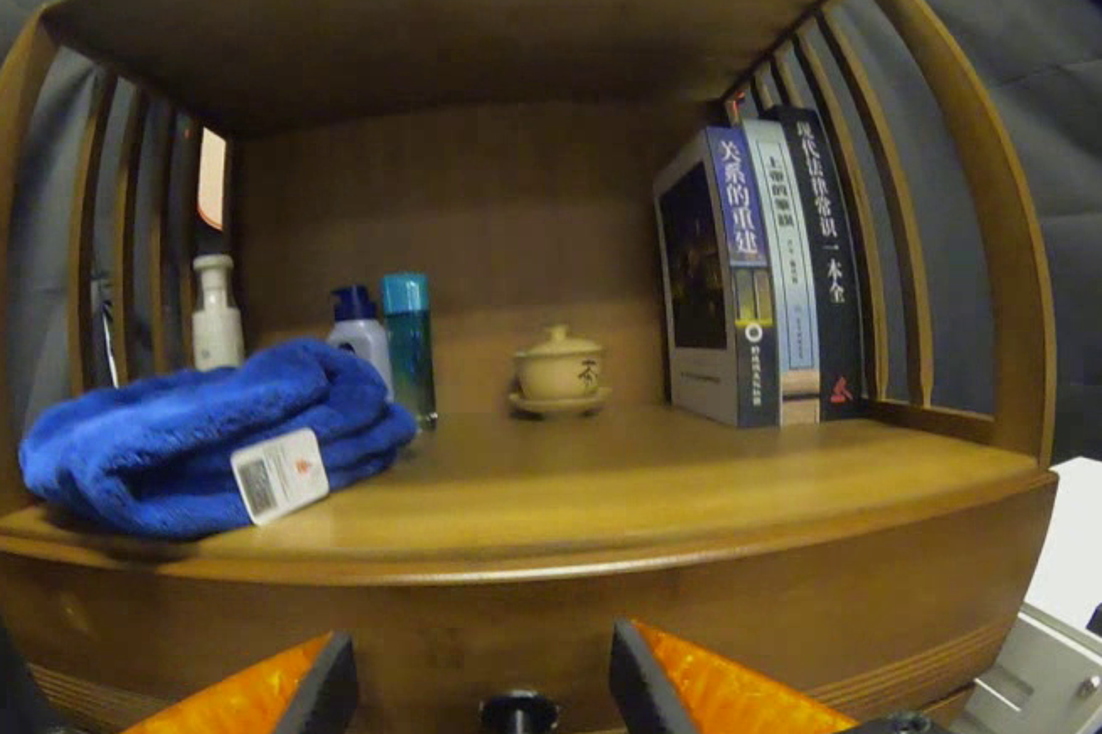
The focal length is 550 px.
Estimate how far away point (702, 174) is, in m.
0.356
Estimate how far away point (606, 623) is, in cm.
17.6
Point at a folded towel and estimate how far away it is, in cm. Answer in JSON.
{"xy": [212, 441], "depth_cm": 20.7}
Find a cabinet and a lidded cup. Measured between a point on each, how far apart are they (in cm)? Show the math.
Cabinet: pixel (498, 618), depth ≈ 17.8 cm
Lidded cup: pixel (559, 371), depth ≈ 45.2 cm
Gap in the image plane ≈ 13.9 cm
Depth gap = 45.2 - 17.8 = 27.4 cm
Distance = √(gap in the image plane² + depth gap²) = √(13.9² + 27.4²) = 30.7 cm
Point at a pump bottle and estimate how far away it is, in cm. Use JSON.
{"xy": [214, 312], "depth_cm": 44.6}
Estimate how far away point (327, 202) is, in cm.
54.3
